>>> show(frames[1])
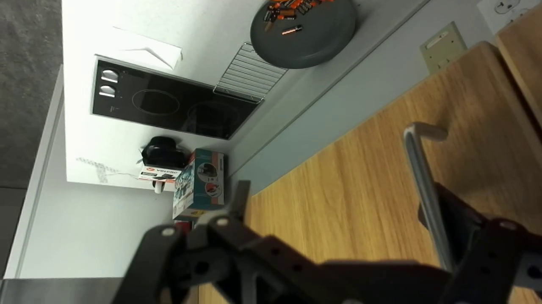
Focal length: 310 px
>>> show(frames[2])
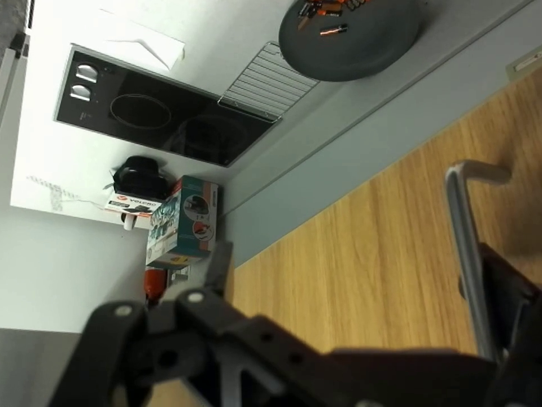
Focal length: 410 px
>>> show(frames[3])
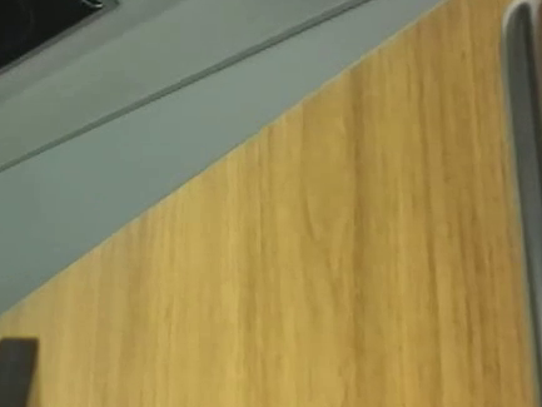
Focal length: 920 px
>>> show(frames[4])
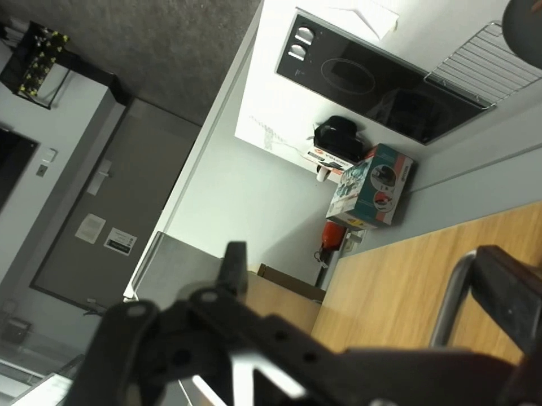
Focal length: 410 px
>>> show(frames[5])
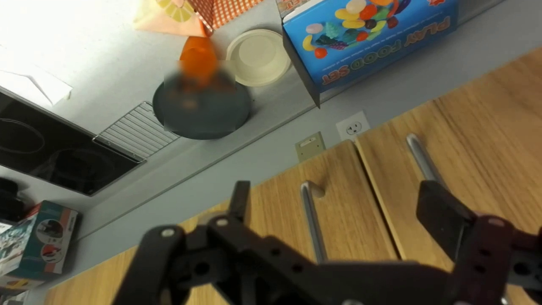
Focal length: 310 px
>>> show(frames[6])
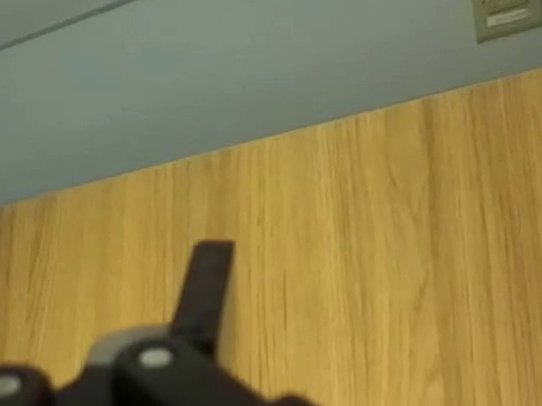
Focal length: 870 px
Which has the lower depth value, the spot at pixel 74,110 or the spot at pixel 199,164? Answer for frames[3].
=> the spot at pixel 199,164
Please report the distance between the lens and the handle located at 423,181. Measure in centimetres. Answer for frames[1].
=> 14.0 centimetres
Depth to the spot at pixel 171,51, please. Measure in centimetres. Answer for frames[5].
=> 72.2 centimetres
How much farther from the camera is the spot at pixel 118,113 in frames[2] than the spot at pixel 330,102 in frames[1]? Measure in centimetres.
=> 17.2 centimetres
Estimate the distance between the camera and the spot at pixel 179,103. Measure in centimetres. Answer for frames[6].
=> 106.2 centimetres
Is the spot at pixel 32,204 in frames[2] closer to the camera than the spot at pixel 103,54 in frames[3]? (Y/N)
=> N
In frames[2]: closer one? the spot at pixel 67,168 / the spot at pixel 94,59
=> the spot at pixel 94,59
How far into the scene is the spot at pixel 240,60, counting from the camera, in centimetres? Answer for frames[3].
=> 101.3 centimetres
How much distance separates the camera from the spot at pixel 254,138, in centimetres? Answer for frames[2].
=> 113.9 centimetres
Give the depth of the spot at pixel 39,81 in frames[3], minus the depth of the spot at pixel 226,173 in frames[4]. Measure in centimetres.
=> -66.3 centimetres
